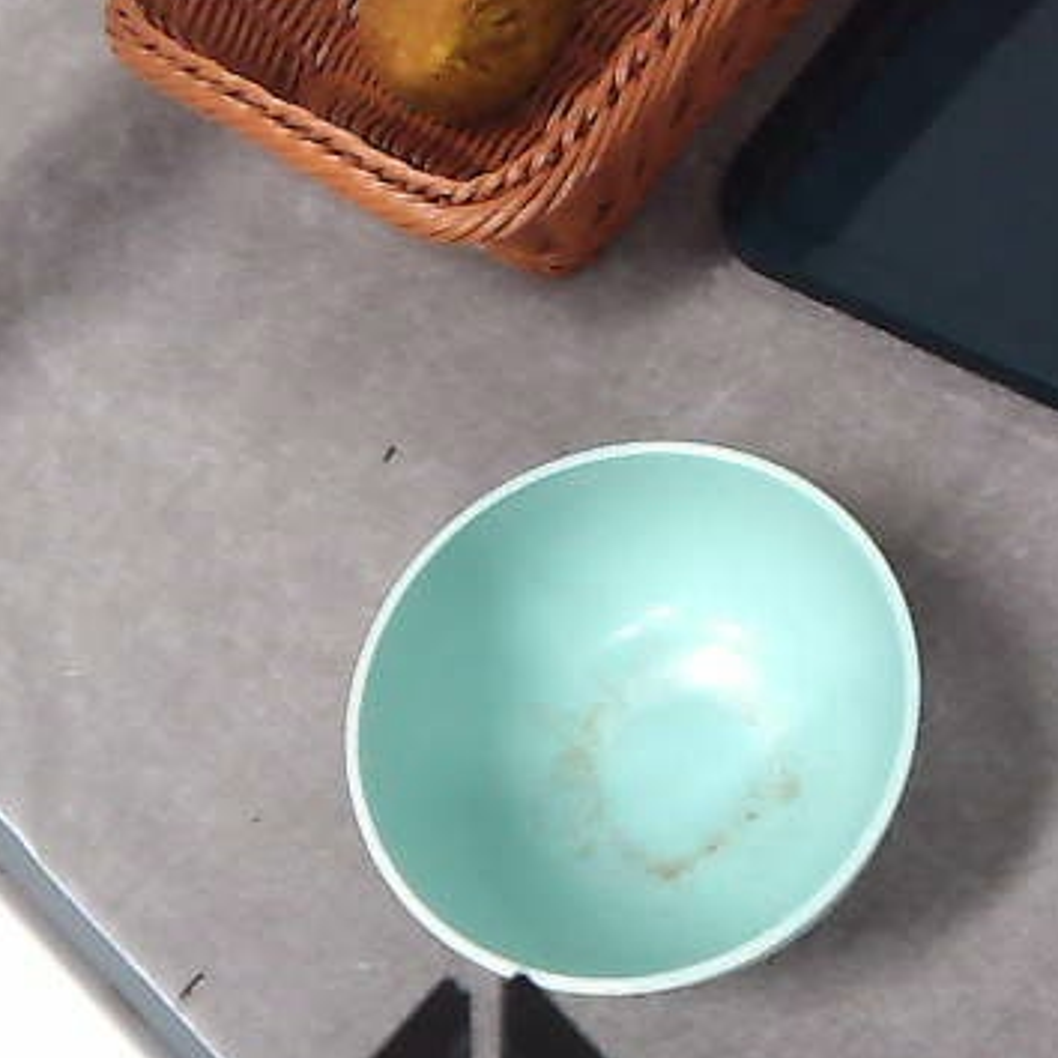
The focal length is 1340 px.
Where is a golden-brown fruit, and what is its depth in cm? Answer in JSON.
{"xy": [464, 31], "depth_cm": 37.7}
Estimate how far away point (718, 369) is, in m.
0.359
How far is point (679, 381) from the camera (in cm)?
36.2
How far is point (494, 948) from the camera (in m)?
0.276
